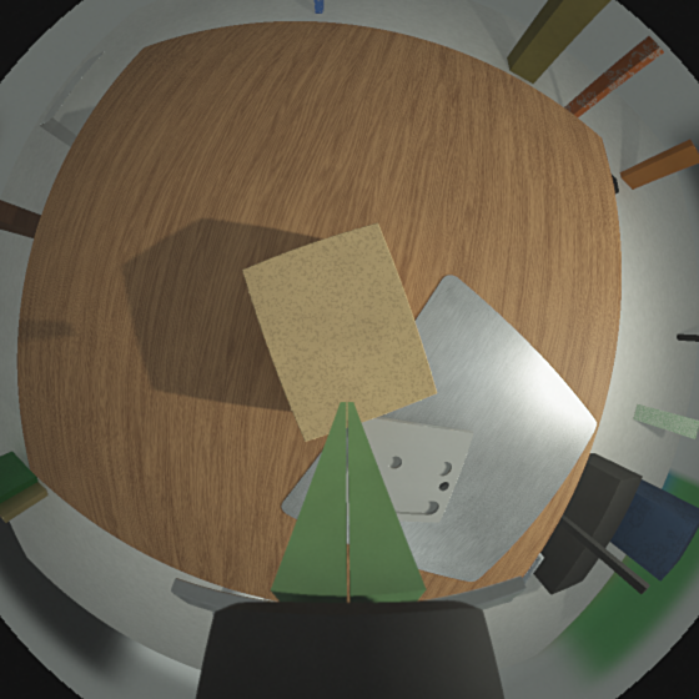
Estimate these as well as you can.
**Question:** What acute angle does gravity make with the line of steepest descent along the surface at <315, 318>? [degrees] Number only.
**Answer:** 90

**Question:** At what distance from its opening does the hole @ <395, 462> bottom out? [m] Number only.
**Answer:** 0.005

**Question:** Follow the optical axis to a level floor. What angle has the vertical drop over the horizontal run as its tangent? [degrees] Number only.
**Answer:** 85

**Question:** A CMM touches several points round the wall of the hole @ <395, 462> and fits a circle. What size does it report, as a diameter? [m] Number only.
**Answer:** 0.017

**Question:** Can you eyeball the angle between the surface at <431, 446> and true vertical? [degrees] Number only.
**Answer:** 90

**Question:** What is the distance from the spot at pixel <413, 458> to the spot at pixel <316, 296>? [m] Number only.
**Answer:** 0.220

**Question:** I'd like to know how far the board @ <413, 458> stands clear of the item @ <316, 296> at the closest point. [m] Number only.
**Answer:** 0.017

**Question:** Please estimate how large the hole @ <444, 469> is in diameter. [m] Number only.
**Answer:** 0.021

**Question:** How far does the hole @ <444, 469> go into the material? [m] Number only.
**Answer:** 0.004

